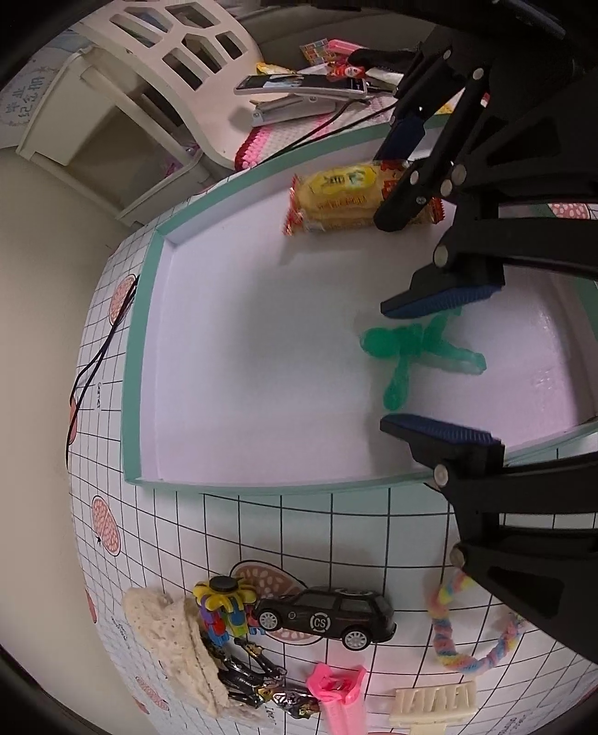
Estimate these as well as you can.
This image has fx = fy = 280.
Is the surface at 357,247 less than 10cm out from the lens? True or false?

false

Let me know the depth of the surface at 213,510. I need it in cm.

roughly 17cm

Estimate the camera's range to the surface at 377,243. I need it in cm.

roughly 17cm

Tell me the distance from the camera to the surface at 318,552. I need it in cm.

roughly 14cm

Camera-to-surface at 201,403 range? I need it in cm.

roughly 19cm

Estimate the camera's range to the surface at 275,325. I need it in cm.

roughly 18cm

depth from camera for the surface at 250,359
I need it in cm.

roughly 18cm

